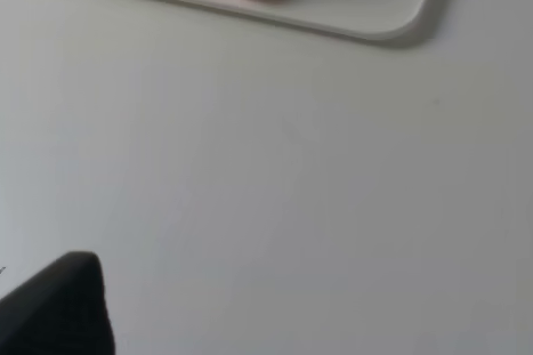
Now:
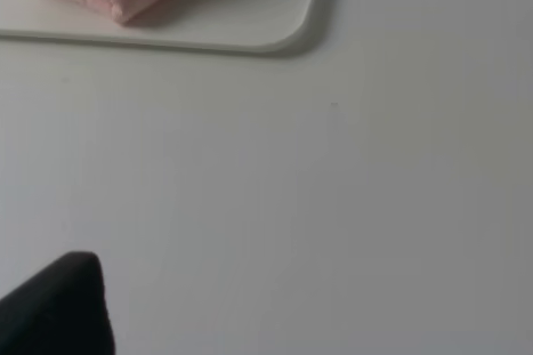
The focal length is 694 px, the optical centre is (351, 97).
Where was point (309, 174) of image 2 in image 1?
[403, 166]
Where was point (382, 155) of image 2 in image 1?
[479, 160]
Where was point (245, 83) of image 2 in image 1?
[351, 68]
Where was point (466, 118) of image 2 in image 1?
out of view
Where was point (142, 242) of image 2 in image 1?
[235, 206]
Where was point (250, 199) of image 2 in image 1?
[342, 182]
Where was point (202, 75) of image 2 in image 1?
[311, 55]
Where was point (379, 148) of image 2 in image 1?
[476, 152]
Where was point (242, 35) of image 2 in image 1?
[354, 21]
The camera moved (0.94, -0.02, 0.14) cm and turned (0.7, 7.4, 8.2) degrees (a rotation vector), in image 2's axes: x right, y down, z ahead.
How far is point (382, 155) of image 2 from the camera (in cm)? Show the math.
Match in image 1: (479, 160)
Lens distortion: small
Without the rotation = (479, 160) rotated by (-0.7, -7.4, -8.2) degrees = (396, 155)
Disparity in x = 396 - 382 = 14 px
Pixels from centre = 396 - 351 = 45 px
Depth = (focal length * move right - pixels from centre * move ahead) / disparity = (694 * 0.94 - 45 * 0.14) / 14 = (652.36 - 6.3) / 14 = 646.06 / 14 = 46.1 cm
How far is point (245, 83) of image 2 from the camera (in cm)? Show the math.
Match in image 1: (351, 68)
Lens distortion: small
Without the rotation = (351, 68) rotated by (-0.7, -7.4, -8.2) degrees = (258, 83)
Disparity in x = 258 - 245 = 13 px
Pixels from centre = 258 - 351 = -93 px
Depth = (focal length * move right - pixels from centre * move ahead) / disparity = (694 * 0.94 - (-93) * 0.14) / 13 = (652.36 - (-13.02)) / 13 = 665.38 / 13 = 51.2 cm
